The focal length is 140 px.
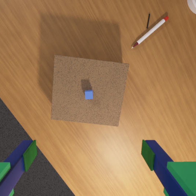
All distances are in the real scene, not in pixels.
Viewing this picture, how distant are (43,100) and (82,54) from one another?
0.172m

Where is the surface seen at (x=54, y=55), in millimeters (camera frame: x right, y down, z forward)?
(-97, -96, 316)

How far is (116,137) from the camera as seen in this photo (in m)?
0.446

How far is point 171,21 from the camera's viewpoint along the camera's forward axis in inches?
14.87

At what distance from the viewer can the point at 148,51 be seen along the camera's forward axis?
1.286ft

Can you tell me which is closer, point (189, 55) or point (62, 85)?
point (62, 85)

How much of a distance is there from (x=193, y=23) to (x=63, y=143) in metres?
0.492

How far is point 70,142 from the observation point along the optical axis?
44.2 cm

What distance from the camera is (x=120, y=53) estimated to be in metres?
0.389

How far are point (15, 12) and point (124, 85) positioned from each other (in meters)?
0.327

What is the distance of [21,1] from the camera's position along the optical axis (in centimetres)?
34.6

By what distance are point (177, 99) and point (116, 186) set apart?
0.348 m

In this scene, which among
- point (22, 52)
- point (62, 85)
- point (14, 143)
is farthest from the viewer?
point (14, 143)

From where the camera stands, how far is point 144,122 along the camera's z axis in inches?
17.33

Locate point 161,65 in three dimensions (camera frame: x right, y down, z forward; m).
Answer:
(0.176, -0.091, 0.403)

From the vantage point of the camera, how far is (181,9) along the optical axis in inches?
14.67

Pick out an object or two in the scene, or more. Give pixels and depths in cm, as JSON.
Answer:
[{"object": "box", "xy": [86, 78], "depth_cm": 33.2}, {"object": "cube", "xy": [88, 94], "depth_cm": 32.3}, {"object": "pen", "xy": [151, 31], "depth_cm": 37.2}]
